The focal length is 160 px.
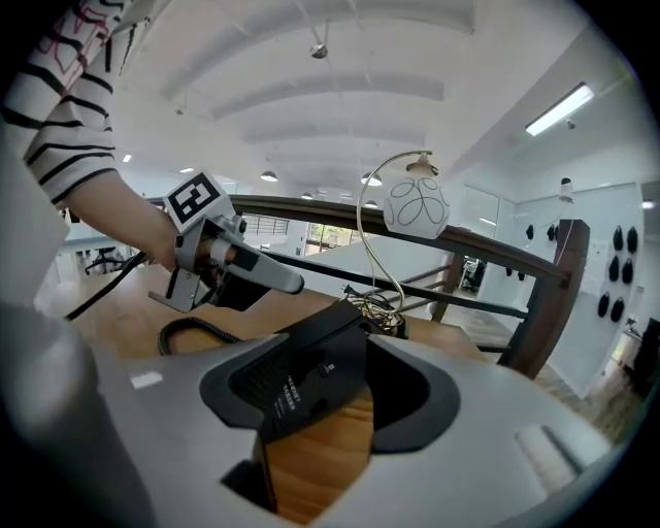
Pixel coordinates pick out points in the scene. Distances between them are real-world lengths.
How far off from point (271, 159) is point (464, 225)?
6.567 metres

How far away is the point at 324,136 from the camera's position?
381.9 cm

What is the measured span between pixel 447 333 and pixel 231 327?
20.88 inches

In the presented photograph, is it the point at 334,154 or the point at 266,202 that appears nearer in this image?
the point at 266,202

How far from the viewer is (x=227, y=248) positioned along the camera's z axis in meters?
0.147

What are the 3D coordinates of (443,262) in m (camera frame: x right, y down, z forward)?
(1.545, 0.032, 1.791)

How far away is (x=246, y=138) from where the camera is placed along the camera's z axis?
412.7cm

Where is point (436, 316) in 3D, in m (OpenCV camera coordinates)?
(1.431, 0.735, 1.737)

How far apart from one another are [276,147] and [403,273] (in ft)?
18.440

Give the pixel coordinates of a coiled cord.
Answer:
(186, 323)

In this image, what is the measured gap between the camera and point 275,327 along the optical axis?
29.2cm

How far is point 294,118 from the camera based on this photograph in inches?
126.89

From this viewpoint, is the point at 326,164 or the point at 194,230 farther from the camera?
the point at 326,164

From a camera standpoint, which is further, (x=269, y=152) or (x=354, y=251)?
(x=269, y=152)

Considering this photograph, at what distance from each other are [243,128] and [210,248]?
5.883 meters

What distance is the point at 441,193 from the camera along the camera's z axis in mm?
233

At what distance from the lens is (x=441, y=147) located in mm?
2026

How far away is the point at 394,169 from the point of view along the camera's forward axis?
4.705 m
